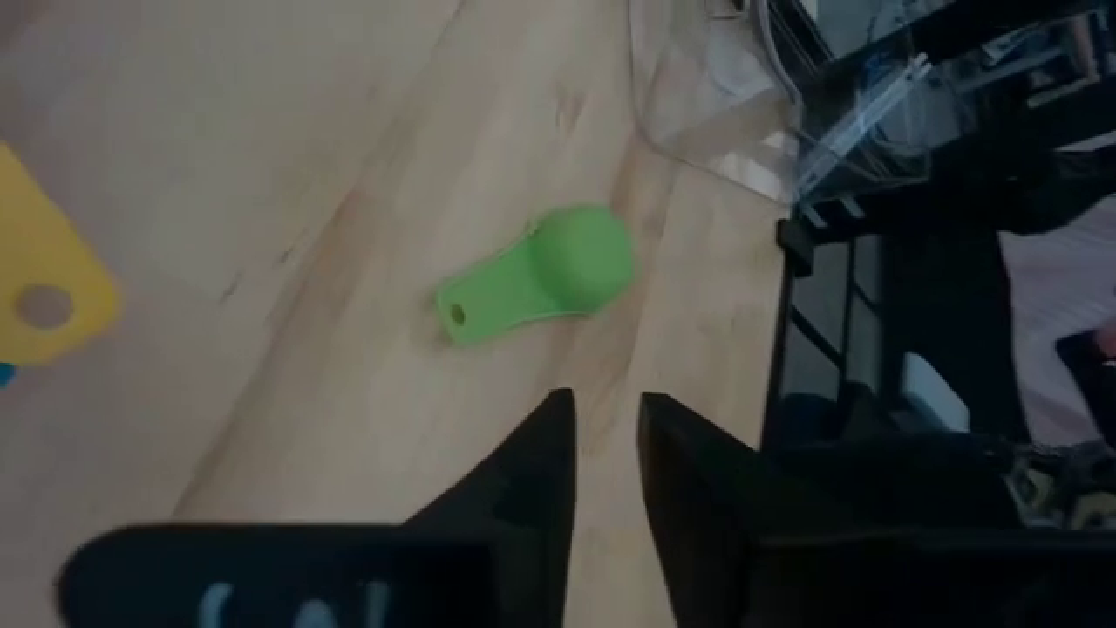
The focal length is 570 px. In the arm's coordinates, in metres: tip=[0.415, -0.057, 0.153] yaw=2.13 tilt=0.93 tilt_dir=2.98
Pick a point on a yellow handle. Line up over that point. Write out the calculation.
Yellow handle: at (47, 300)
Spot straight below the gripper: (326, 457)
Offset right in the image ≈ -0.091 m
Offset up in the image ≈ 0.031 m
Image right, in the arm's axes = (cos(yaw), sin(yaw)) = (cos(2.13), sin(2.13)) = (-0.531, 0.848)
Image up, in the arm's axes = (-sin(yaw), cos(yaw)) = (-0.848, -0.531)
Move = offset right · image right + offset up · image up = -0.091 · (-0.531, 0.848) + 0.031 · (-0.848, -0.531) = (0.022, -0.094) m
New position = tip + move = (0.415, -0.057) + (0.022, -0.094) = (0.437, -0.151) m
Distance to move = √(0.022² + (-0.094)²) = 0.097 m
Lined up to begin with (within 0.02 m)? 0.097 ≥ 0.02, so no
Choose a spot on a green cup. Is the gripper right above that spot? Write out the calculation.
Green cup: at (585, 259)
Spot straight below the gripper: (326, 457)
Offset right in the image ≈ 0.109 m
Offset up in the image ≈ 0.104 m
Image right, in the arm's axes = (cos(yaw), sin(yaw)) = (cos(2.13), sin(2.13)) = (-0.531, 0.848)
Image up, in the arm's axes = (-sin(yaw), cos(yaw)) = (-0.848, -0.531)
Move = offset right · image right + offset up · image up = 0.109 · (-0.531, 0.848) + 0.104 · (-0.848, -0.531) = (-0.146, 0.037) m
New position = tip + move = (0.415, -0.057) + (-0.146, 0.037) = (0.269, -0.020) m
Distance to move = √((-0.146)² + 0.037²) = 0.151 m
Lined up (within 0.02 m)? 0.151 ≥ 0.02, so no
